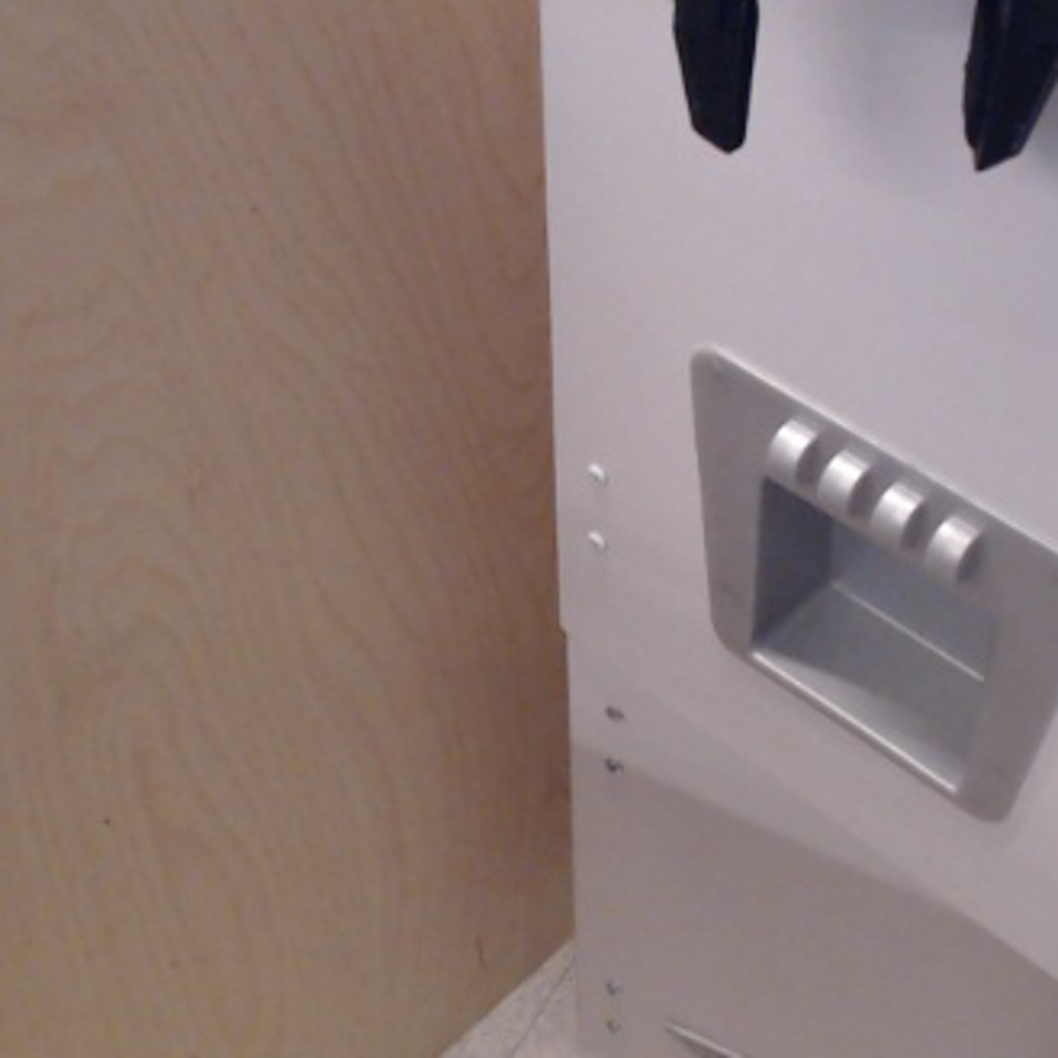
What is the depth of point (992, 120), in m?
0.405
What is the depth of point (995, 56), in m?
0.395
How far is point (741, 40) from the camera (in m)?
0.395
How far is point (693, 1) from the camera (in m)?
0.390
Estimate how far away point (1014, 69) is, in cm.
39.4
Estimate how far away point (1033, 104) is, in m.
0.400
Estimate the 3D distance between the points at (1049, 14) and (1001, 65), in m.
0.015
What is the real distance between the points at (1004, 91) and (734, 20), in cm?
5.7
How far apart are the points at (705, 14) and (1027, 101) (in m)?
0.069
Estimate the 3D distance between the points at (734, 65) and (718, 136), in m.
0.020
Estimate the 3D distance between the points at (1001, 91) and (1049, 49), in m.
0.014
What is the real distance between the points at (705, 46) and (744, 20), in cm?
1.0
